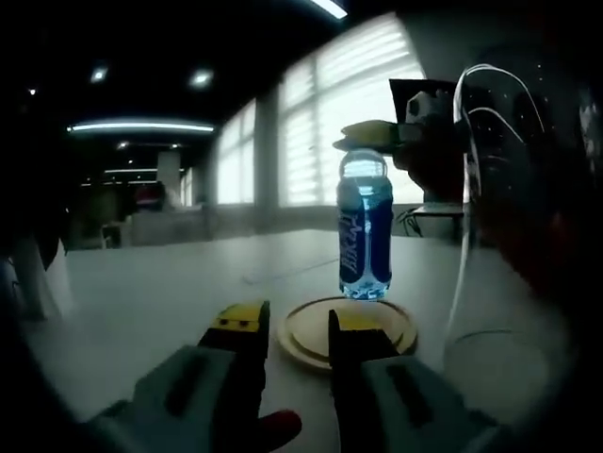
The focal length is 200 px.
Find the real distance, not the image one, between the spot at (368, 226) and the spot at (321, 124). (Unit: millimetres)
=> 1883
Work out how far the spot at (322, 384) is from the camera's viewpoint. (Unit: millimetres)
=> 131
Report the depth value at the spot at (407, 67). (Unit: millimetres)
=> 1088
